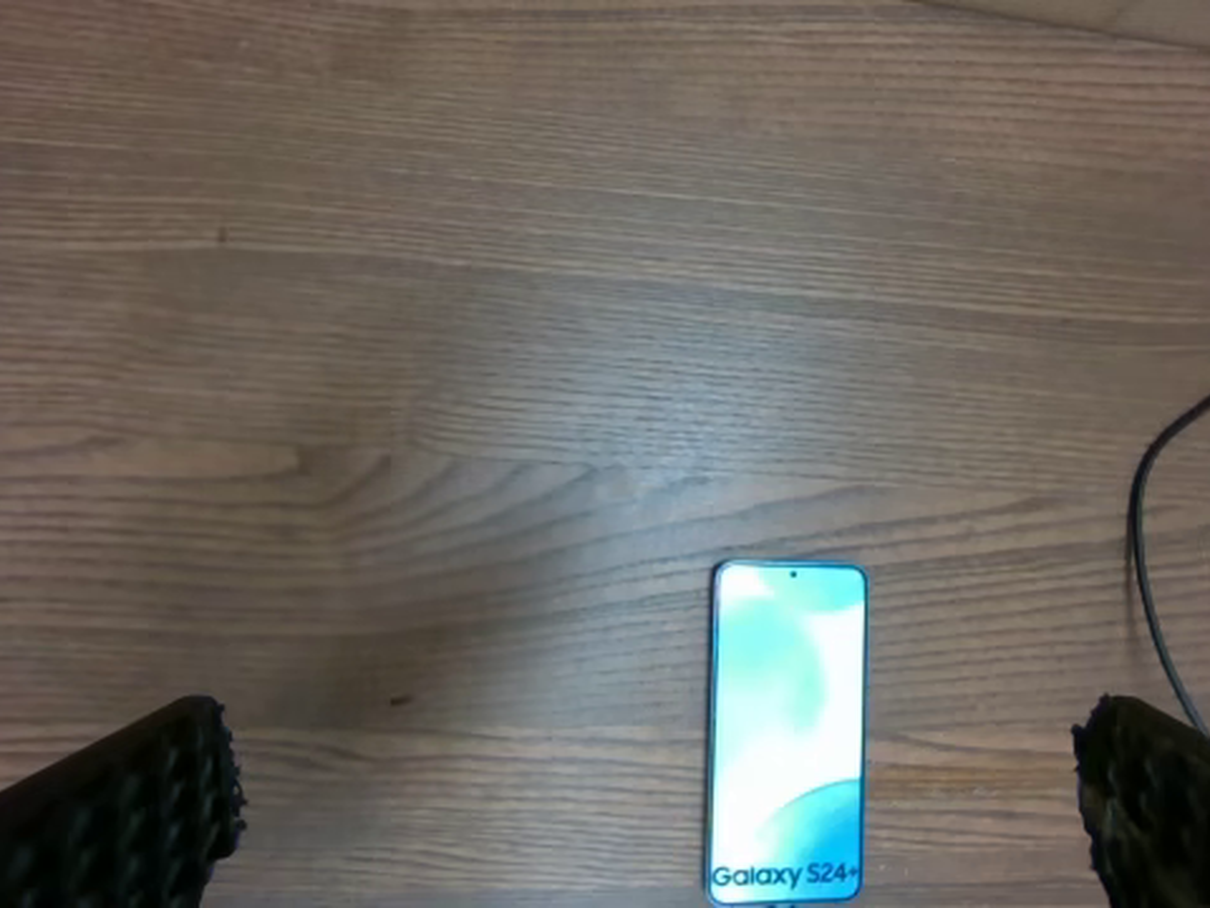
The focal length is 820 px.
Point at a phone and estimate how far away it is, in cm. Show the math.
Pixel: (787, 604)
Edge pixels: (712, 732), (863, 736)
Size in pixels = sqrt((863 - 712)^2 + (736 - 732)^2) = 151 px
Physical size: about 7.3 cm
Depth = focal length * physical size / size in pixels = 820 * 7.3 / 151 = 39.6 cm
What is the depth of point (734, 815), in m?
0.374
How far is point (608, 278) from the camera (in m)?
0.388
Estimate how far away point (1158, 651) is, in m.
0.412
